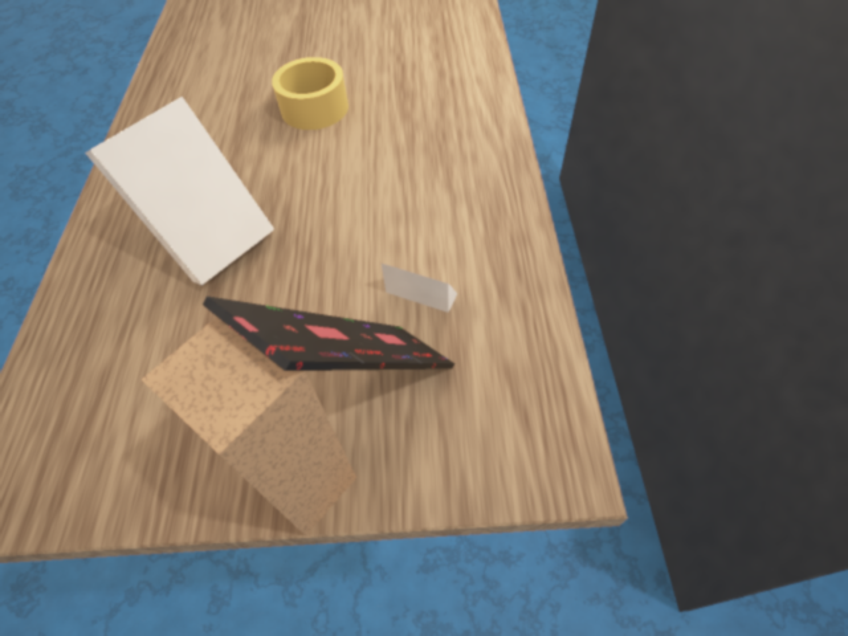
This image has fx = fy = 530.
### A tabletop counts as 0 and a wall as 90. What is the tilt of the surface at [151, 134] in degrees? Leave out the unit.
59

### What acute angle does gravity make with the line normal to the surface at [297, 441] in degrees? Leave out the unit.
90

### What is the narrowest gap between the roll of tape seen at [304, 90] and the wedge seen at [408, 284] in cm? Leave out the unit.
27.9

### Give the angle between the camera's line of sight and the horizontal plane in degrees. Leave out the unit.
56

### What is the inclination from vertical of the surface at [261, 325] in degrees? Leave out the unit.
35

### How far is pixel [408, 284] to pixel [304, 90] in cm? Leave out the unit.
40.3

